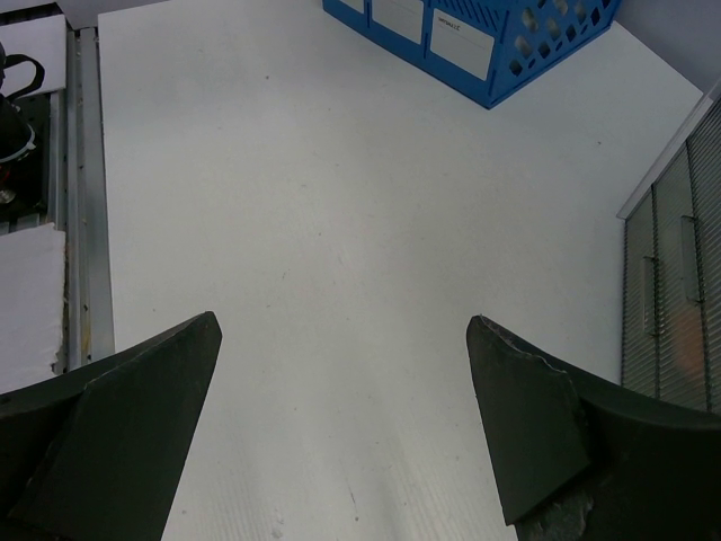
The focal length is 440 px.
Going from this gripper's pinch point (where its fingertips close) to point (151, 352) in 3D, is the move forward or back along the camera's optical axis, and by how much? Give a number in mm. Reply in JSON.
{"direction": "back", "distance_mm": 44}

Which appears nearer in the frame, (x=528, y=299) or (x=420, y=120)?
(x=528, y=299)

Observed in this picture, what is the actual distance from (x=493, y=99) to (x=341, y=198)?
0.732ft

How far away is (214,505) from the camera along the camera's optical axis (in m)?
0.309

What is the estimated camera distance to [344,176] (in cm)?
47.3

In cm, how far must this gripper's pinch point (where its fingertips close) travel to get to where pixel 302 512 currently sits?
21.7

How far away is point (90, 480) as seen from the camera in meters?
0.081

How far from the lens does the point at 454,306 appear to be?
0.387 metres

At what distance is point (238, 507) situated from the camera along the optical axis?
1.009 ft

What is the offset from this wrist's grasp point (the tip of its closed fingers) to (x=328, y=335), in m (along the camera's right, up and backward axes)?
(-0.021, -0.033, -0.226)

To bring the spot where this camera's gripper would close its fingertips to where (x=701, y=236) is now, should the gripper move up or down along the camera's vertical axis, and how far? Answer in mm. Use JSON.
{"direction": "up", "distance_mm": 43}

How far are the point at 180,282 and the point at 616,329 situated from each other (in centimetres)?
38.8

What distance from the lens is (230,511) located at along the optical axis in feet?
1.005

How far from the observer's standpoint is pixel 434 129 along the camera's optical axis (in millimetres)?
507

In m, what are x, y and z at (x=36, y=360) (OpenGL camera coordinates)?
(-0.273, -0.070, -0.367)

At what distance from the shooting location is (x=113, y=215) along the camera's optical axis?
1.482ft

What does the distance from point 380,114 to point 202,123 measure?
0.699 feet

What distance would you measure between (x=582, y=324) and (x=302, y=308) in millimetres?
242

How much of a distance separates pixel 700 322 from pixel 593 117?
335mm

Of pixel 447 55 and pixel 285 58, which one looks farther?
pixel 285 58

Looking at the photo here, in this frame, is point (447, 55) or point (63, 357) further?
point (447, 55)

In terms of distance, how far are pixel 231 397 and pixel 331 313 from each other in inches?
4.19

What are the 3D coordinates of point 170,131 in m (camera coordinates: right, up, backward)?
(-0.225, 0.173, -0.519)

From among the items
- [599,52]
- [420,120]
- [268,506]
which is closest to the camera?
[268,506]

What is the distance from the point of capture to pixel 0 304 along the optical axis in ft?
1.304

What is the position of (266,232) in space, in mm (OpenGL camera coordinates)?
(-93, 44, -436)

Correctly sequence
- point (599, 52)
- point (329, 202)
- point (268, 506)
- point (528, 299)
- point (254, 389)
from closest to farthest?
point (268, 506)
point (254, 389)
point (528, 299)
point (329, 202)
point (599, 52)
